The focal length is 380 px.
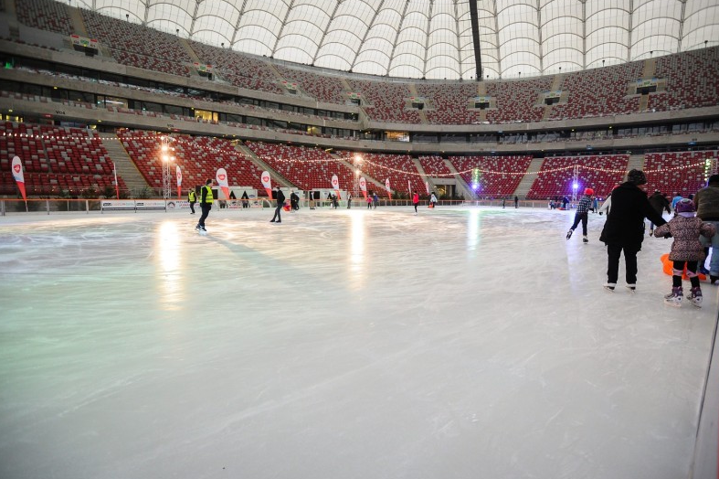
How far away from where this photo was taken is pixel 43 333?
3.47 metres

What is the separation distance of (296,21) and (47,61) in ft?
81.6

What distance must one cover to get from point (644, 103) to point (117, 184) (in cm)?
5603

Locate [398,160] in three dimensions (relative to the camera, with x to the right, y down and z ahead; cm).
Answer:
(534, -1065, 5129)

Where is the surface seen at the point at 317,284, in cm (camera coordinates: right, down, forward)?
(-58, 63, 541)

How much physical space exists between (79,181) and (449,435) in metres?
31.9

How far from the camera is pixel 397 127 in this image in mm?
52386

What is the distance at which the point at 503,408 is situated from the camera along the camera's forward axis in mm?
2259

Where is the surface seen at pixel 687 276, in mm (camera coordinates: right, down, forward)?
(4144, 466, 4747)

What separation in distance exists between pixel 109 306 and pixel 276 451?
11.0 ft

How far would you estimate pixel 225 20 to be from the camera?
4340 centimetres

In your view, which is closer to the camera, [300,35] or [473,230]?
[473,230]

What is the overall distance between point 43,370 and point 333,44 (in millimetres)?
53557

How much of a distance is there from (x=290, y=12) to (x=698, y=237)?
48.2 meters

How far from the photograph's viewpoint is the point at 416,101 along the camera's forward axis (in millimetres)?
56151

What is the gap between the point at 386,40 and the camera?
164ft

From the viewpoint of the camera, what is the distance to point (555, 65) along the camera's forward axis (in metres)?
51.6

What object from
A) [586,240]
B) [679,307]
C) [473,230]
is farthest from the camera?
[473,230]

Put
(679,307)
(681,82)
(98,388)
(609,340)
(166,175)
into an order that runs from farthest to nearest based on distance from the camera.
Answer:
(681,82)
(166,175)
(679,307)
(609,340)
(98,388)

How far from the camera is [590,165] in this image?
43.9 metres

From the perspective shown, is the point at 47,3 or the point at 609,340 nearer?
the point at 609,340

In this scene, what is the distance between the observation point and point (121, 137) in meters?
33.8
